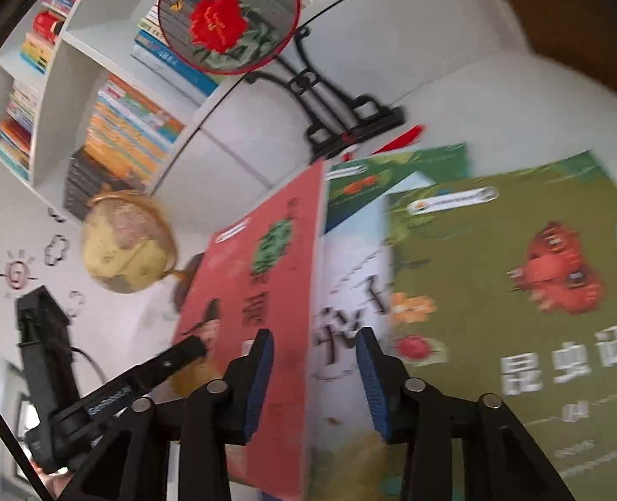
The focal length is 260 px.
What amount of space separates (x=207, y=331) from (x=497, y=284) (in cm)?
19.9

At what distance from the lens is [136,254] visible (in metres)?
0.350

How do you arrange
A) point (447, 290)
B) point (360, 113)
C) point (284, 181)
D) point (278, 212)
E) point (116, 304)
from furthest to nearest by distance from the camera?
point (116, 304) > point (284, 181) > point (360, 113) > point (278, 212) > point (447, 290)

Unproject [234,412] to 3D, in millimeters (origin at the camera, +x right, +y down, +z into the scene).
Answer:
(-23, 49, 67)

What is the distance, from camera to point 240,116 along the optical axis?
0.361m

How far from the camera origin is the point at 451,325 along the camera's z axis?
10.0 centimetres

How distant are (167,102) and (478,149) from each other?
0.428 m

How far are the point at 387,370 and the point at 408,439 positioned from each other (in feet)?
0.089

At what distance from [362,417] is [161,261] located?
412 millimetres

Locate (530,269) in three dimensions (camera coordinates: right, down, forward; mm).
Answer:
(104, 6, 90)

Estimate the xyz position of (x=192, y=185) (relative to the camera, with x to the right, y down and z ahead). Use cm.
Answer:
(-22.1, -12.7, 45.7)

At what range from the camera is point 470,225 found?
12.4cm

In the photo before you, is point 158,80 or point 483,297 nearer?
point 483,297

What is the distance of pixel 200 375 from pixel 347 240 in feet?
0.480

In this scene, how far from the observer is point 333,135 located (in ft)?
1.100

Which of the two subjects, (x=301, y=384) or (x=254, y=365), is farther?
(x=301, y=384)

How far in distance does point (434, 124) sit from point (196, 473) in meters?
0.312

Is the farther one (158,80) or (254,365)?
(158,80)

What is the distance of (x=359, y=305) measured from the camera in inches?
5.38

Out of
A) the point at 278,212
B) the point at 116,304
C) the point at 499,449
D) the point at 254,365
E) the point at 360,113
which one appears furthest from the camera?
the point at 116,304

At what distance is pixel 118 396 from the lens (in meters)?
0.105

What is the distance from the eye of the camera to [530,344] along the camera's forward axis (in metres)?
0.075

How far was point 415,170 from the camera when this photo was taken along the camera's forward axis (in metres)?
0.192
